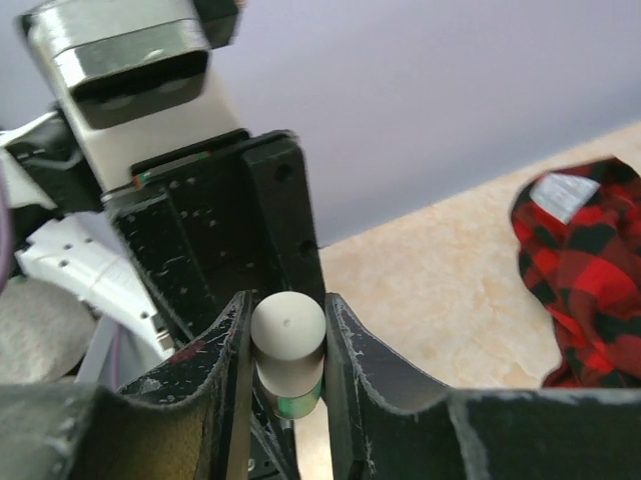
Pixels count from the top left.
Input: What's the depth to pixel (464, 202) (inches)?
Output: Depth: 26.3 inches.
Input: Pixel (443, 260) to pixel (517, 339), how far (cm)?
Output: They're about 15.5 centimeters apart.
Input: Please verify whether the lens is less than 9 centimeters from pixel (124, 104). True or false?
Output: false
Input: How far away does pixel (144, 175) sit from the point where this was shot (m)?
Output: Roughly 0.155 meters from the viewpoint.
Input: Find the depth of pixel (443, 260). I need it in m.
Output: Roughly 0.594 meters.
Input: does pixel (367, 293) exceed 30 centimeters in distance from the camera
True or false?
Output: true
